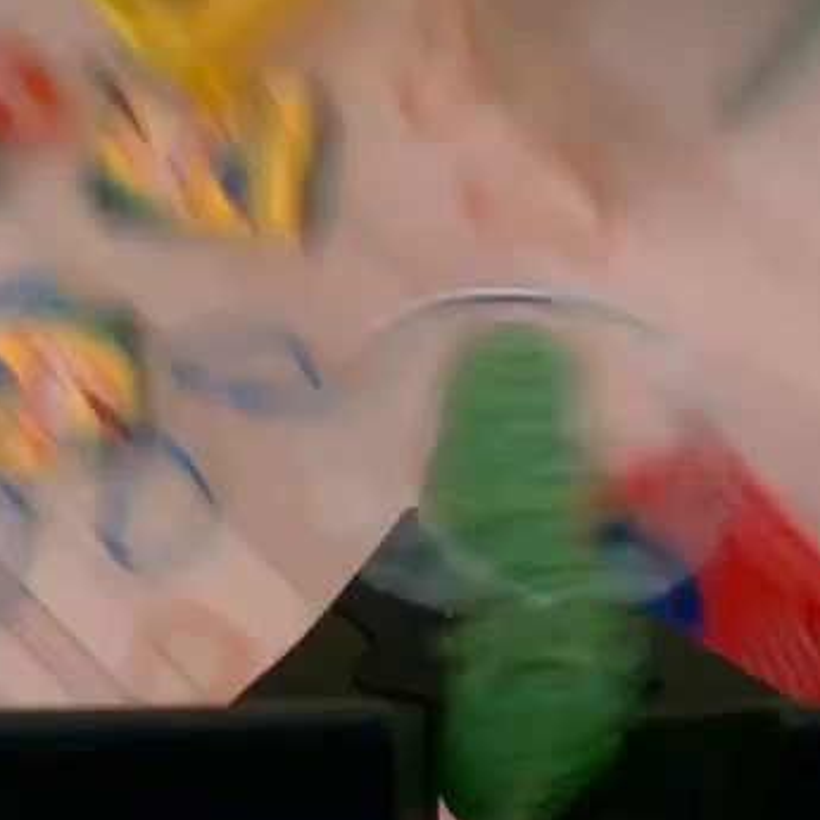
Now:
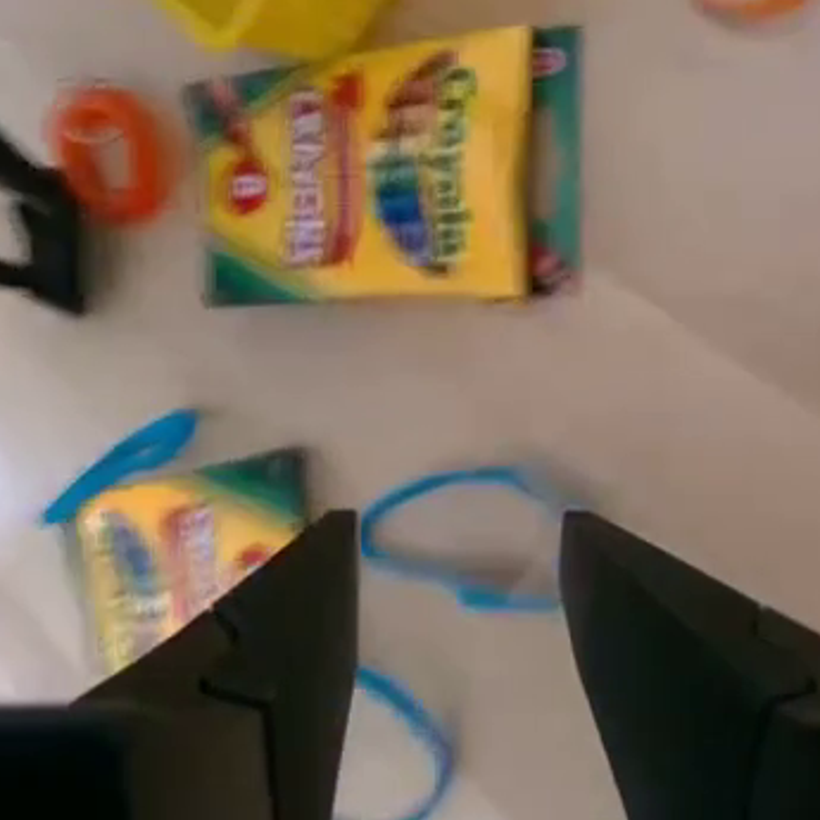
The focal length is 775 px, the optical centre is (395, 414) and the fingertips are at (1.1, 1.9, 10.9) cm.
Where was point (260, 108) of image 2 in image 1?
[151, 107]
